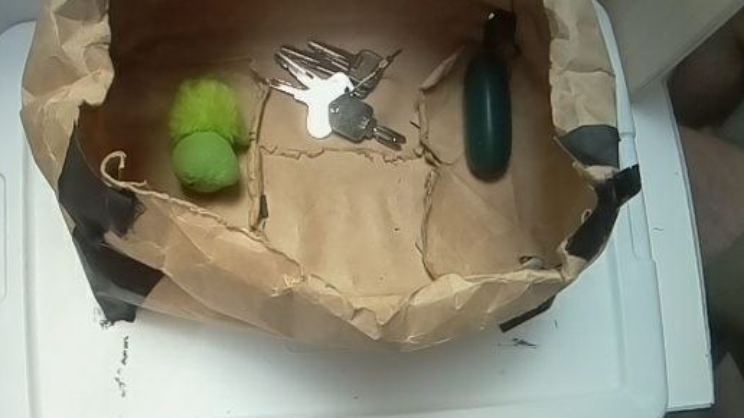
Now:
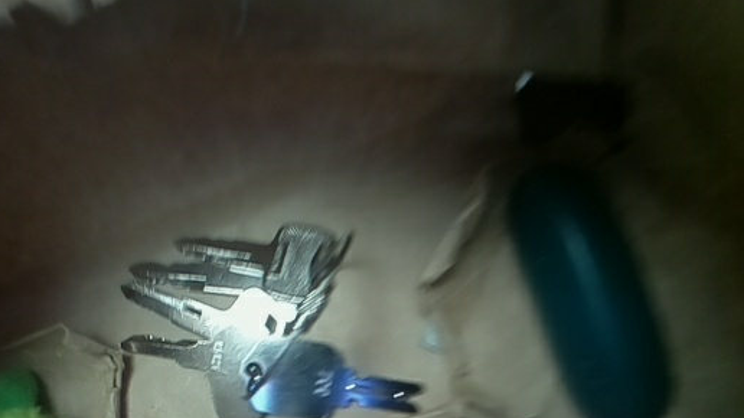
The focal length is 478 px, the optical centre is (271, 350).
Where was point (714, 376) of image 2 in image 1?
[530, 164]
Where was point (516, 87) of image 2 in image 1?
[488, 17]
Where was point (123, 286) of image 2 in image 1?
[275, 53]
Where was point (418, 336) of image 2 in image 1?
[410, 117]
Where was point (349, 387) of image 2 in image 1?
[374, 128]
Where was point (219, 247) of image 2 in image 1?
[330, 49]
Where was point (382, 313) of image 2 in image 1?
[397, 103]
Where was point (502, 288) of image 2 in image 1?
[453, 107]
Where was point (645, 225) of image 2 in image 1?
[519, 91]
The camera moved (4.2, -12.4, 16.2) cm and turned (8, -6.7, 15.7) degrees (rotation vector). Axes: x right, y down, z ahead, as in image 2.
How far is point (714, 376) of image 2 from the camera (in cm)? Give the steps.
In image 1: (530, 164)
Lens distortion: too large to triangulate
Depth: about 11.5 cm
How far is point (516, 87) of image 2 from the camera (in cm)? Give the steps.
In image 1: (488, 17)
Lens distortion: too large to triangulate
Depth: about 12.9 cm
